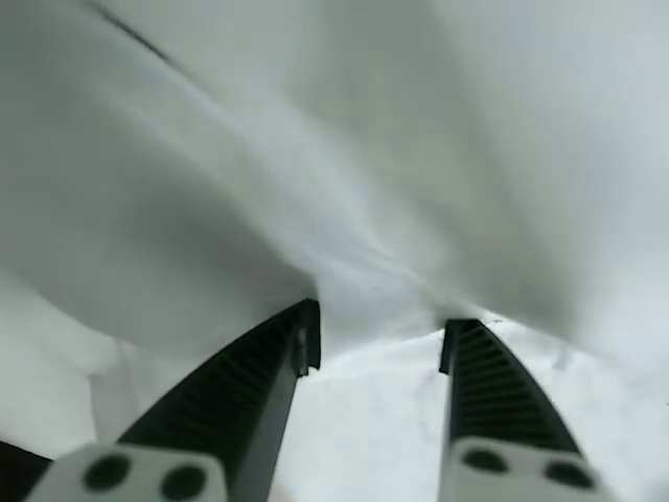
Prompt: How far away does pixel (398, 469) sit from the point where this was shot?
(A) 20 in
(B) 8 in
(C) 13 in
Response: B

Prompt: Depth estimate for pixel (127, 273), please.
(A) 6 in
(B) 4 in
Response: A

Prompt: what's the gap in depth from pixel (568, 67) to pixel (118, 419)
(A) 4 in
(B) 7 in
Response: A

Prompt: Check whether pixel (532, 479) lies at a greater depth than pixel (616, 276).
(A) Yes
(B) No
Response: B

Prompt: At what distance from the camera does pixel (509, 375) appear?
(A) 8 in
(B) 1 in
(C) 2 in
(D) 4 in
Response: D

